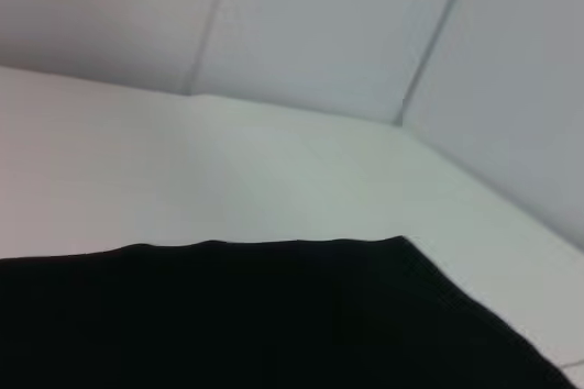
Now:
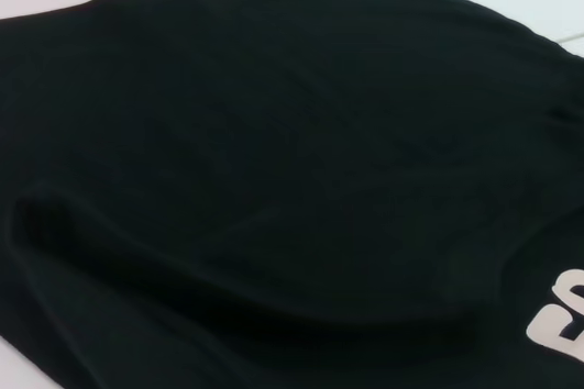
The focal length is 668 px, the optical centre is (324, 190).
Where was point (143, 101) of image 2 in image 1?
[142, 387]
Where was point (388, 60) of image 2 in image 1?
[397, 368]
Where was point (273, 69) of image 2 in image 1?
[281, 362]
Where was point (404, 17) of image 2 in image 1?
[418, 313]
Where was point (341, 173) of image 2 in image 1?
out of view
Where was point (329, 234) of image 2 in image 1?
out of view
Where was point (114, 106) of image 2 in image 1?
out of view
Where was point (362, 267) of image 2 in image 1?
out of view
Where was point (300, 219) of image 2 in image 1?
out of view
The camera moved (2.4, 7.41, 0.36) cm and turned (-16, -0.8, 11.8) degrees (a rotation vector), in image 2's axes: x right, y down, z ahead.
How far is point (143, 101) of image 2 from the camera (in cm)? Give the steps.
Match in image 1: (142, 387)
Lens distortion: small
With the camera's turn undone = (142, 387) rotated by (16, 0.8, -11.8) degrees = (184, 226)
Disparity in y = 226 - 101 = 125 px
Pixels from centre = 226 - 190 = 36 px
Depth = (focal length * move down - pixels from centre * move ahead) / disparity = (668 * 7.41 - 36 * 0.36) / 125 = (4949.88 - 12.96) / 125 = 4936.92 / 125 = 39.5 cm
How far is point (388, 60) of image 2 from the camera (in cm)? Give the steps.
Match in image 1: (397, 368)
Lens distortion: small
With the camera's turn undone = (397, 368) rotated by (16, 0.8, -11.8) degrees = (419, 160)
Disparity in y = 160 - 60 = 100 px
Pixels from centre = 160 - 190 = -30 px
Depth = (focal length * move down - pixels from centre * move ahead) / disparity = (668 * 7.41 - (-30) * 0.36) / 100 = (4949.88 - (-10.8)) / 100 = 4960.68 / 100 = 49.6 cm
